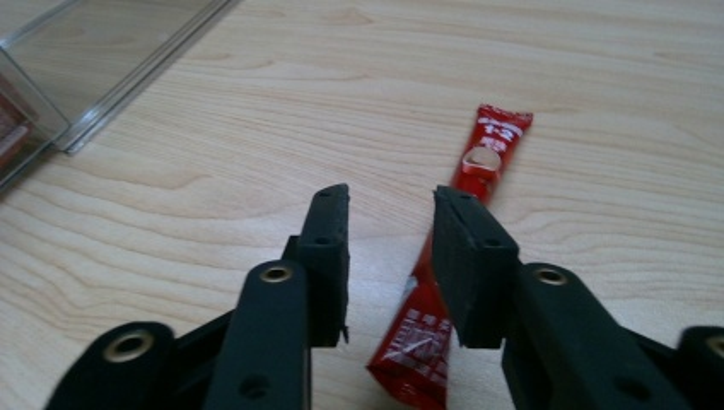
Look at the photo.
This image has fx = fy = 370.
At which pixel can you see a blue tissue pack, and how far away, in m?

I'd need a view that shows the blue tissue pack, and this one doesn't.

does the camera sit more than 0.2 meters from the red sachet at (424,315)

no

